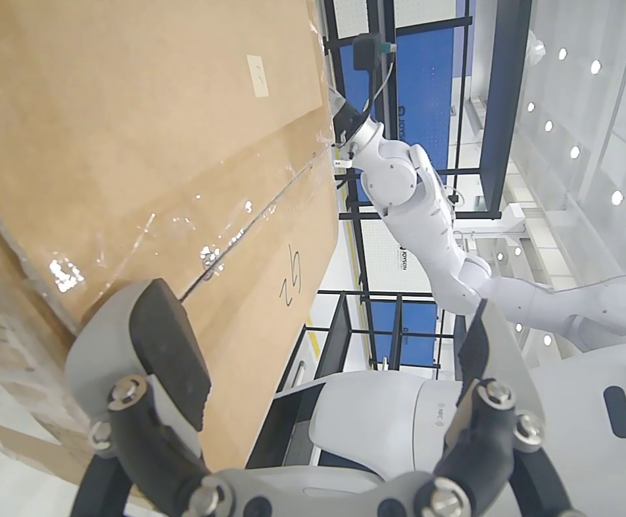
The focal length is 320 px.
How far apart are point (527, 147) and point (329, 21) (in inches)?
178.60

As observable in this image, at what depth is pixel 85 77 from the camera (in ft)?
0.339

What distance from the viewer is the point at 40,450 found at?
0.583 feet

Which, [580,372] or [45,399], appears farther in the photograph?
[580,372]

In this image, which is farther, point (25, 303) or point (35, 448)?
point (35, 448)

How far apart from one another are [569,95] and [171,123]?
254.78 inches

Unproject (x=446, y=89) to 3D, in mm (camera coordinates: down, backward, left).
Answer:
(-1366, -2597, -1078)

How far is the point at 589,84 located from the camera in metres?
4.410

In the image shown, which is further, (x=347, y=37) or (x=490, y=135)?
(x=347, y=37)

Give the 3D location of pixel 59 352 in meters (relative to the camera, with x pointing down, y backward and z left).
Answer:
(0.030, -0.100, 0.083)

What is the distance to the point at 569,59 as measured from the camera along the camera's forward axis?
14.683 feet

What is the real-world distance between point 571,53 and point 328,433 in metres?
6.342

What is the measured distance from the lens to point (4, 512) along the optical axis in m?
0.206

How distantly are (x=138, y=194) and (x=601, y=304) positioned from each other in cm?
67.0

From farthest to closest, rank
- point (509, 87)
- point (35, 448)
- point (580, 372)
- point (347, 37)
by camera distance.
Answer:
point (347, 37) > point (509, 87) > point (580, 372) > point (35, 448)

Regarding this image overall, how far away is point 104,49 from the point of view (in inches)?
4.20

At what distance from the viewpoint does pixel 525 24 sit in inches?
27.32

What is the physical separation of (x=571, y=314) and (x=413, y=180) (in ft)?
1.262

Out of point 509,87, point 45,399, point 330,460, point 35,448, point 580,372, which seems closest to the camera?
point 45,399

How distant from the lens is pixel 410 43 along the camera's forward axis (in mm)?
2487

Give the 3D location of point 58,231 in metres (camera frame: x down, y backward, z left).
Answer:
(-0.008, -0.095, 0.076)

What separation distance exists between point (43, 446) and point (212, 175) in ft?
0.605

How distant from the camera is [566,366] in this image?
1.399ft
